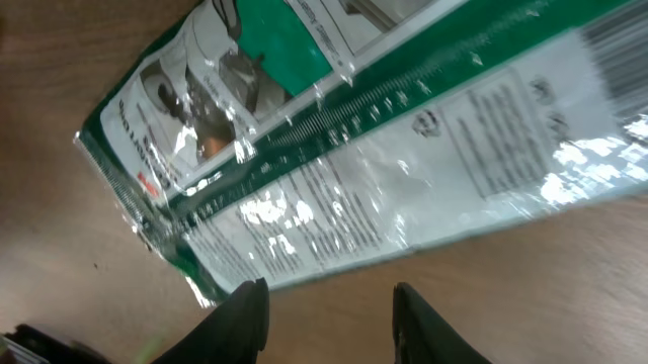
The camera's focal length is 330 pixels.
Which way must you shift to be aligned with the barcode @ (x=618, y=33): left or right?

Right.

Depth to the barcode @ (x=618, y=33), please. Roughly is fine.

3 inches.

how much further forward from the gripper tips to the packet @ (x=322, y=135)
Roughly is fine.

2 inches.

